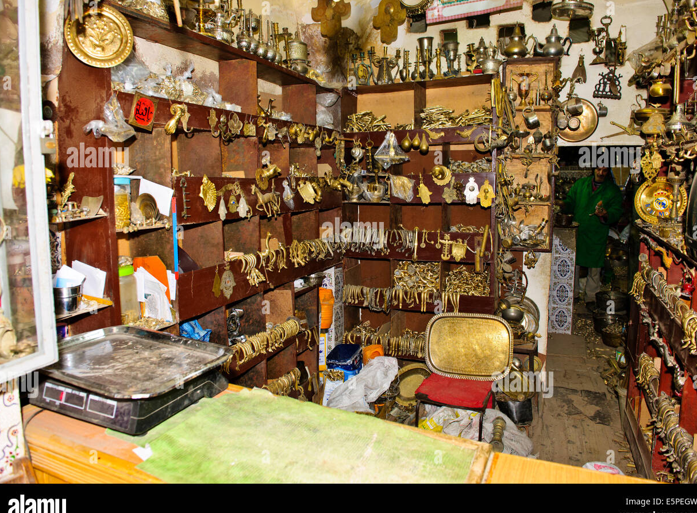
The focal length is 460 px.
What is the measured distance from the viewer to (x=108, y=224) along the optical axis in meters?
2.69

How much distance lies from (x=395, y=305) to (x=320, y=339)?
0.97 m

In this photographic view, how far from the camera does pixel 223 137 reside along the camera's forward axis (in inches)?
144

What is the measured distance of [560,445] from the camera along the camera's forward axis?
4.66 m

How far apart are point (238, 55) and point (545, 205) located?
4047mm

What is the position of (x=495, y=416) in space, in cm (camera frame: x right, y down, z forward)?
(142, 154, 444)

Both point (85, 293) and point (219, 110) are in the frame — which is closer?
point (85, 293)

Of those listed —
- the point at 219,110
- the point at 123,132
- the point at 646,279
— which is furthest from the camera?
the point at 646,279

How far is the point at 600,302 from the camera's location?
7.55m

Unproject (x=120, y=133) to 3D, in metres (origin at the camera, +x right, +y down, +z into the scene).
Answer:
(-1.32, -0.71, 2.69)

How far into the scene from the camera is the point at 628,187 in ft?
30.2

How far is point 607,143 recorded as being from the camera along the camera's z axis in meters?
5.73

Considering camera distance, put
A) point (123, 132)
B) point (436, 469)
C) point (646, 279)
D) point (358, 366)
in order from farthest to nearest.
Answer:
point (358, 366) → point (646, 279) → point (123, 132) → point (436, 469)

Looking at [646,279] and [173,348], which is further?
[646,279]

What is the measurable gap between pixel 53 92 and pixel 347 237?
3479 mm

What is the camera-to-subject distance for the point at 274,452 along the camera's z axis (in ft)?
5.25

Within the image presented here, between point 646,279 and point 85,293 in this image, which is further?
point 646,279

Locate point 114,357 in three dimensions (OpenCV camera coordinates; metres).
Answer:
(-1.05, 0.45, 2.08)

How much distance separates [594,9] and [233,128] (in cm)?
474

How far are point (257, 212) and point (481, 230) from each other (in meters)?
2.65

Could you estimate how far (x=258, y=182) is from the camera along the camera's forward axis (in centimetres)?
402

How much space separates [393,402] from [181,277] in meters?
2.89

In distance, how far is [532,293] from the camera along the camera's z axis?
6.13m
